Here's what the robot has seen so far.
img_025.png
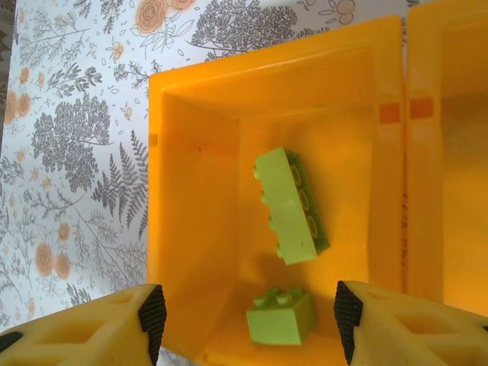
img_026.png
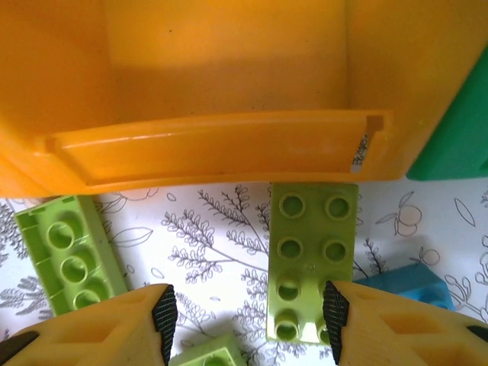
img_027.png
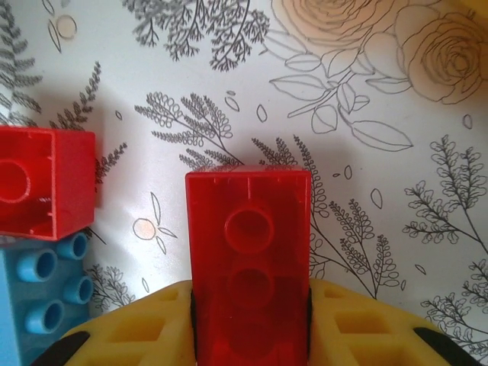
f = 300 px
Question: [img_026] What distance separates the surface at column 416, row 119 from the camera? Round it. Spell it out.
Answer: seven centimetres

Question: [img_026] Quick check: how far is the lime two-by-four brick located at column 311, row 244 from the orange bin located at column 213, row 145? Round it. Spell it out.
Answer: five centimetres

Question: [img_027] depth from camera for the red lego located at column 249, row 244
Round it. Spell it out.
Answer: eight centimetres

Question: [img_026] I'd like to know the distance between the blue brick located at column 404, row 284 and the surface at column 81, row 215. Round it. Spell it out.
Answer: fourteen centimetres

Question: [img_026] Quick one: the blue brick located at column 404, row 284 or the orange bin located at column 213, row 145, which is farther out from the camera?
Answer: the blue brick

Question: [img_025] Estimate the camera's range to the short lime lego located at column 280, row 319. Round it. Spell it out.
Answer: seventeen centimetres

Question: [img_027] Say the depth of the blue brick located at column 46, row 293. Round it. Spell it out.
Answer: nine centimetres

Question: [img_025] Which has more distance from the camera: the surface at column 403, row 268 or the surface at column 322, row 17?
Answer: the surface at column 322, row 17

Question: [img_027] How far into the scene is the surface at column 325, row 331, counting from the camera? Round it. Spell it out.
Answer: seven centimetres

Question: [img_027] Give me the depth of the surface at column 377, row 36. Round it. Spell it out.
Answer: nine centimetres

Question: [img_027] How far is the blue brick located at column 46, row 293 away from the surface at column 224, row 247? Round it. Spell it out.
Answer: six centimetres

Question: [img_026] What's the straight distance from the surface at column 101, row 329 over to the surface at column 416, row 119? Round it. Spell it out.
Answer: nine centimetres

